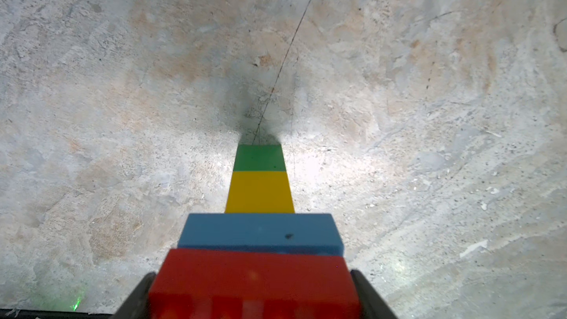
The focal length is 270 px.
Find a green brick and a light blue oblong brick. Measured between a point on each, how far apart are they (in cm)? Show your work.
Green brick: at (256, 157), depth: about 17.1 cm
Light blue oblong brick: at (293, 233), depth: about 10.3 cm
Offset across the image: about 2.6 cm
Depth offset = 17.1 - 10.3 = 6.8 cm
Total distance = sqrt(offset across the image^2 + depth offset^2) = sqrt(2.6^2 + 6.8^2) = 7.3 cm
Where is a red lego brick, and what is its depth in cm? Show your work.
Location: (238, 306)
Edges: (150, 305), (359, 305)
Size in pixels = 359 - 150 = 209 px
Actual size: about 6.2 cm
Depth = focal length * actual size / size in pixels = 270 * 6.2 / 209 = 8.0 cm
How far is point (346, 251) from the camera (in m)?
0.214
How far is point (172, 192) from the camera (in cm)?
20.5
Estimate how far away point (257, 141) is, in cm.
18.9
